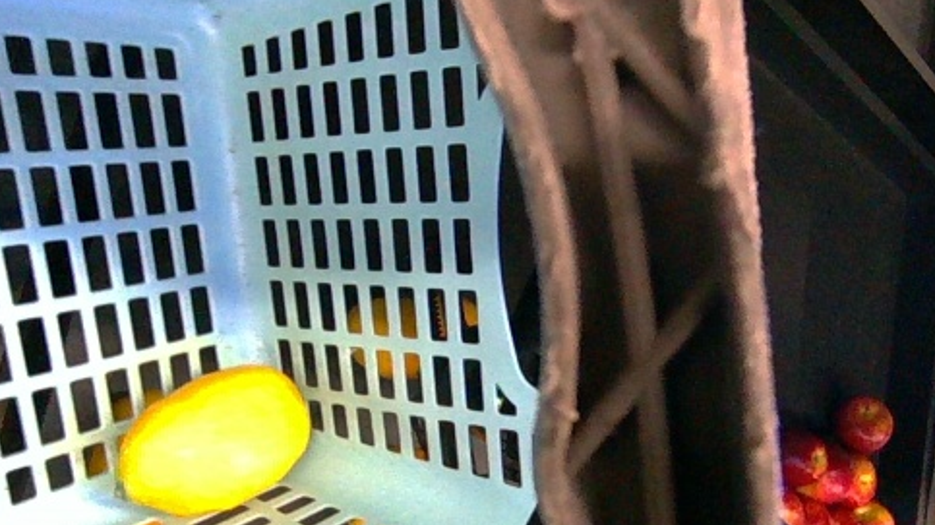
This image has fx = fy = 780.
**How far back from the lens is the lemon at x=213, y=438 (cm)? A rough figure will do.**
I'd say 31 centimeters.

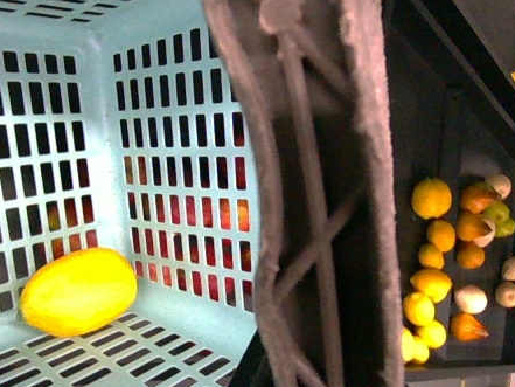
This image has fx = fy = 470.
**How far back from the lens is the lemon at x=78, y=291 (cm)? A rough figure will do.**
I'd say 31 centimeters.

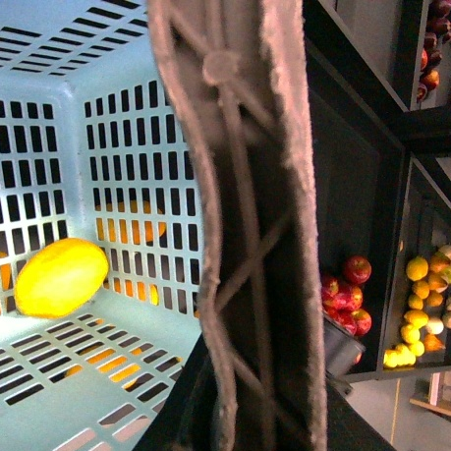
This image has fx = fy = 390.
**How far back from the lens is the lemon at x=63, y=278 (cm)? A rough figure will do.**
I'd say 31 centimeters.

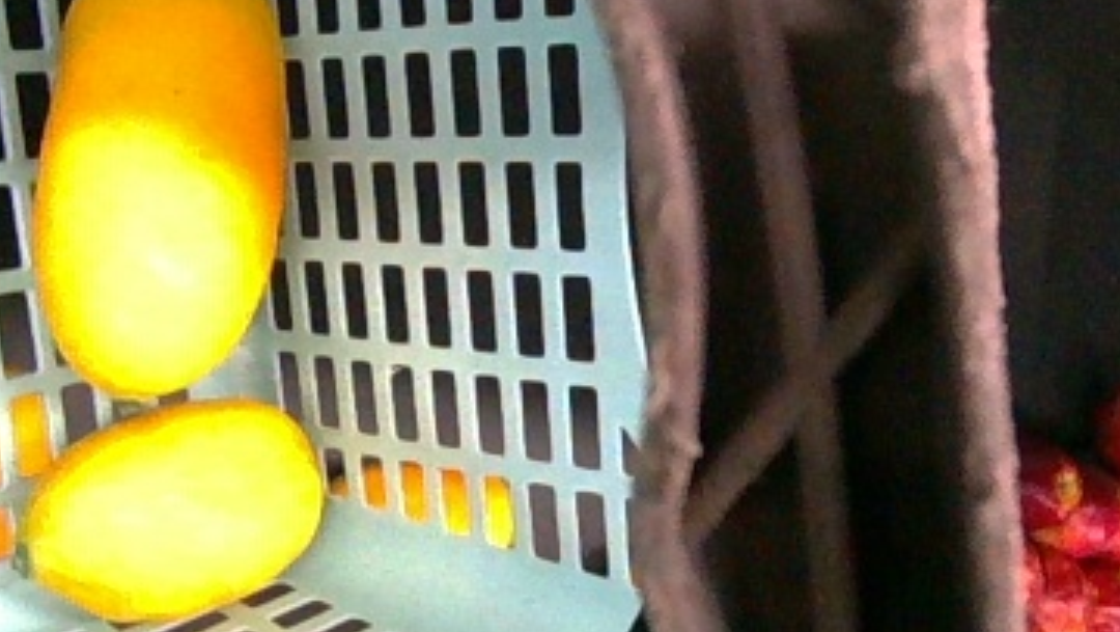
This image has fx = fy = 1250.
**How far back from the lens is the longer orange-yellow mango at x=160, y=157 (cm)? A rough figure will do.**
I'd say 28 centimeters.

